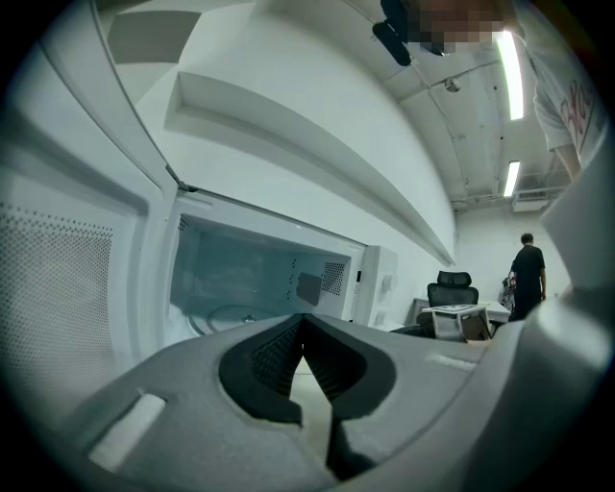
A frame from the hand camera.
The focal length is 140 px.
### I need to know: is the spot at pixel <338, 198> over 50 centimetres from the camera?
yes

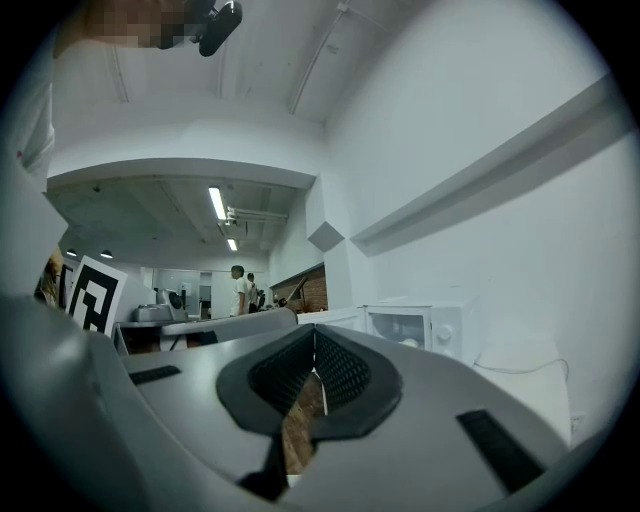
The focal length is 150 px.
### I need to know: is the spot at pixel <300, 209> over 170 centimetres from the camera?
yes

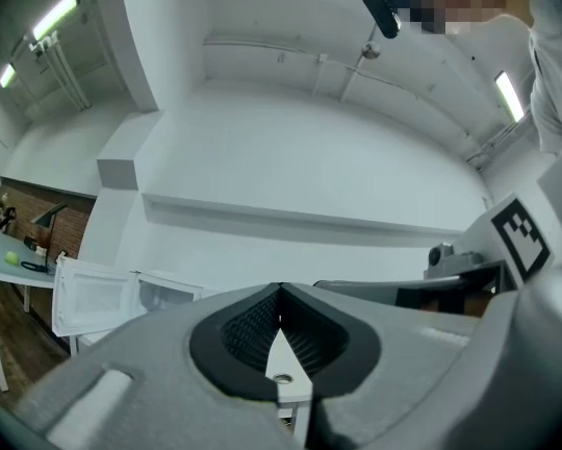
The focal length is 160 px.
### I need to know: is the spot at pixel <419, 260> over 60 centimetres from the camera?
yes

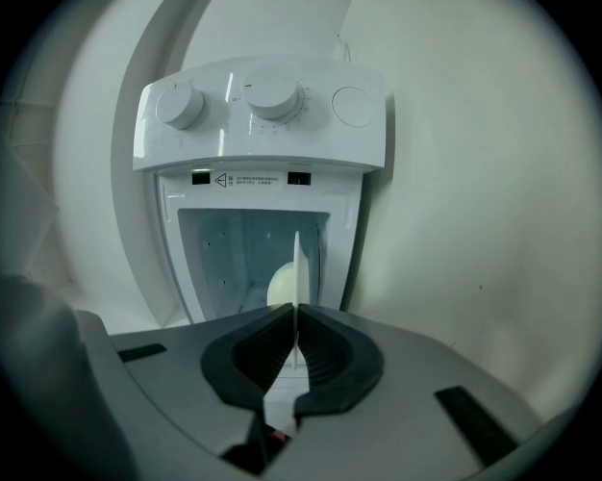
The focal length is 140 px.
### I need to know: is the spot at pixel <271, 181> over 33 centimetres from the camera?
no

